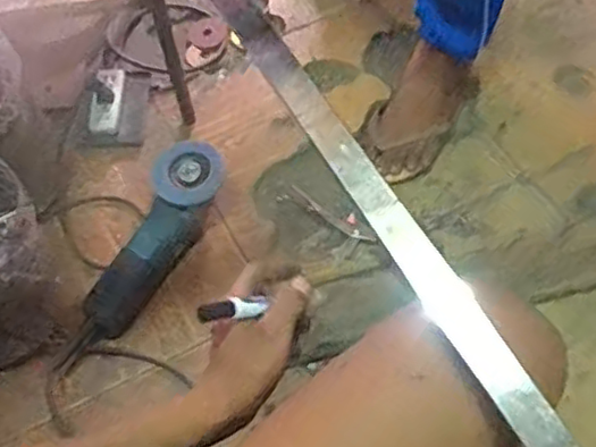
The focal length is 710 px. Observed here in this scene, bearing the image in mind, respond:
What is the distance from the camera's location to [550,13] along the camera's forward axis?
1.198m

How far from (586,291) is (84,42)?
2.584 ft

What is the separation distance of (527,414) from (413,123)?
0.652 metres

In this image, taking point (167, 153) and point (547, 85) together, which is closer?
point (167, 153)

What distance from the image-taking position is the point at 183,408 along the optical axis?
50.1 centimetres

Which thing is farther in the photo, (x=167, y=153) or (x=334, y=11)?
(x=334, y=11)

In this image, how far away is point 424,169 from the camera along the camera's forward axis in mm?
1020

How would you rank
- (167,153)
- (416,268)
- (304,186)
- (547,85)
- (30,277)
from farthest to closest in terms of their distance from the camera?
(547,85), (304,186), (167,153), (30,277), (416,268)

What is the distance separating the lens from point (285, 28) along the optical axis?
1166mm

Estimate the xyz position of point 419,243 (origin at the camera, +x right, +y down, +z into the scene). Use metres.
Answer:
(0.075, 0.012, 0.456)

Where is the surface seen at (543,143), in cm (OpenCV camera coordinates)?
(35.2, -11.7, 106.3)

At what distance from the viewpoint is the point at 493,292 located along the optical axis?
0.927 meters

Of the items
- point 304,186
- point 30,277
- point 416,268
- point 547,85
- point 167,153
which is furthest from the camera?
point 547,85

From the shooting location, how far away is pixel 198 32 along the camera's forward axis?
1140 mm

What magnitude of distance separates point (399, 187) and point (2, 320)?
545mm

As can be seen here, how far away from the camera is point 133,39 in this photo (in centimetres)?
114.4

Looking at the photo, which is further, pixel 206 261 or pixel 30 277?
pixel 206 261

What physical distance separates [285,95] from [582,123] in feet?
2.407

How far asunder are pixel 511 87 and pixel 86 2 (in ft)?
2.139

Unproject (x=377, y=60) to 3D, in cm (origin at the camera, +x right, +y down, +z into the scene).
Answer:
(12.3, -25.7, 113.0)

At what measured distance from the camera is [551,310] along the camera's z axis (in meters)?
0.908

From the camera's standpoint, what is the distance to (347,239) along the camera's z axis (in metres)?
0.962

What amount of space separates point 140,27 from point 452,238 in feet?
1.998
